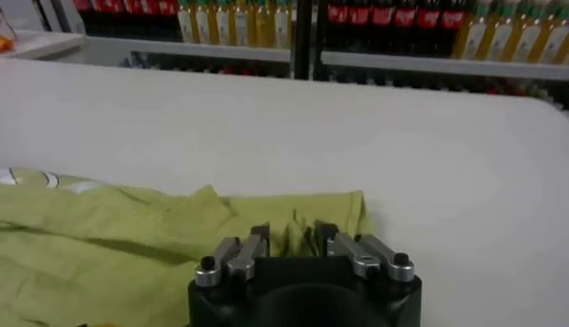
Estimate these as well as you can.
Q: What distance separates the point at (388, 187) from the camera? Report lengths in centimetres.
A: About 33 centimetres from the camera.
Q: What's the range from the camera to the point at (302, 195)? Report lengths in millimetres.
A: Its depth is about 296 millimetres.
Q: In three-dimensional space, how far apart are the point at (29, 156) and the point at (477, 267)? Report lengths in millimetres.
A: My estimate is 509 millimetres.
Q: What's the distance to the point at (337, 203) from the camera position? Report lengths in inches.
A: Roughly 11 inches.
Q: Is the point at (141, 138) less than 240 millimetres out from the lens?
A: no
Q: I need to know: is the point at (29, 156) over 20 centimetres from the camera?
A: yes
